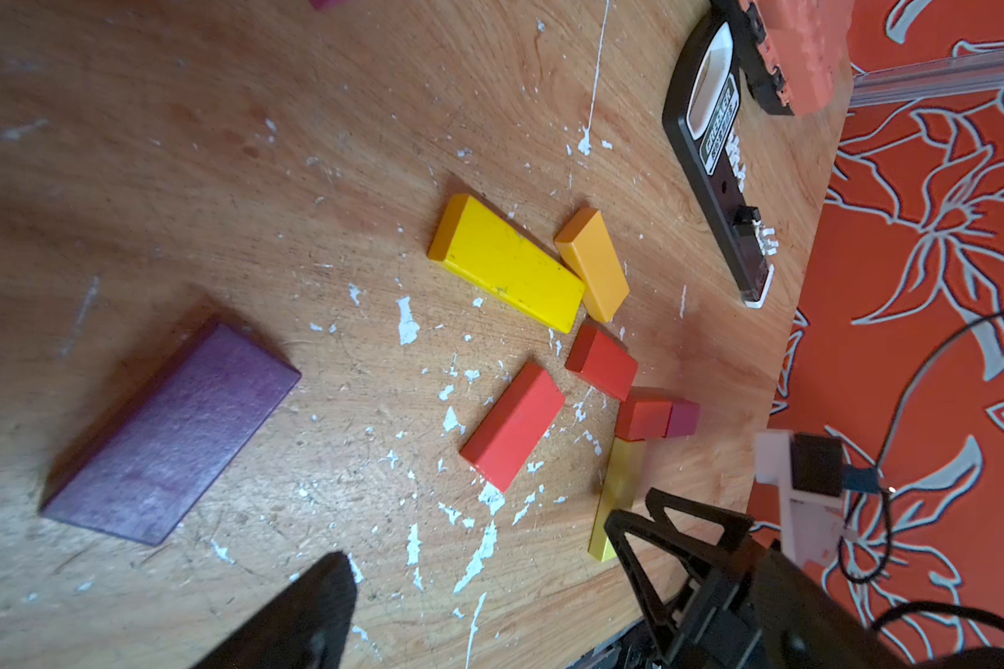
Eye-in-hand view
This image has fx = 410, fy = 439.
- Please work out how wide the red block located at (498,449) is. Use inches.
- Somewhere near 1.3in.
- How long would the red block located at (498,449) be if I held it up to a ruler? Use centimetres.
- My estimate is 6.0cm.
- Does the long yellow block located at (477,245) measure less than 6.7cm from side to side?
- Yes
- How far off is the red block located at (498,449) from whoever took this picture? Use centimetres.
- I'd say 21.2cm.
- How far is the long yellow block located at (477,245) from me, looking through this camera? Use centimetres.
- The long yellow block located at (477,245) sits about 17.9cm away.
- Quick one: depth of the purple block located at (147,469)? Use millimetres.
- About 115mm from the camera.
